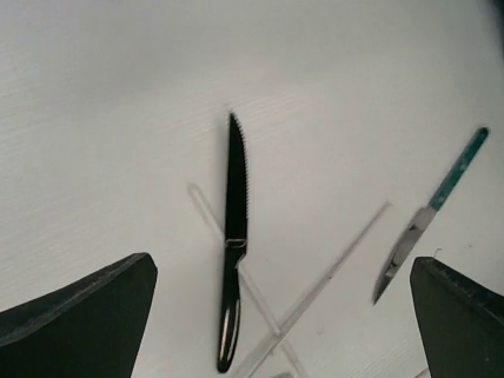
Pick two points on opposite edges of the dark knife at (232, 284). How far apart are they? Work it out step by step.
Physical size ~ 20.0 cm
Endpoints: (228, 369), (240, 128)
Apparent size = sqrt((240 - 228)**2 + (369 - 128)**2) = 241 px
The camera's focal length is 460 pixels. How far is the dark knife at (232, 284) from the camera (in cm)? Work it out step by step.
Depth = focal length * physical size / apparent size = 460 * 20.0 / 241 = 38.2 cm
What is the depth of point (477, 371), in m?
0.097
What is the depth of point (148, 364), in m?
0.361
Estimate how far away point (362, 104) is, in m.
0.440
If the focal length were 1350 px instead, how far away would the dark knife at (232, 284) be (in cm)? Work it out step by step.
Depth = focal length * physical size / apparent size = 1350 * 20.0 / 241 = 112.0 cm
